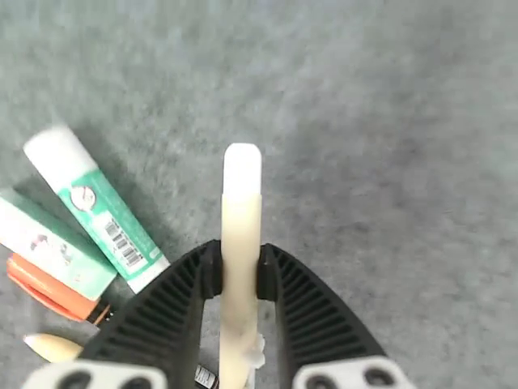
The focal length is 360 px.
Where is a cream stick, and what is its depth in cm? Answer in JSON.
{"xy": [241, 165], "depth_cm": 12.0}
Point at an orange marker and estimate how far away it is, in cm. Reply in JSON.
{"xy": [51, 292], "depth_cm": 15.6}
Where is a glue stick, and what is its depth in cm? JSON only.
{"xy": [57, 153], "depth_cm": 14.6}
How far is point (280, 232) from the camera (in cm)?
18.5
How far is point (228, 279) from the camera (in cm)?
12.5
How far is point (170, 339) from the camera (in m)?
0.083
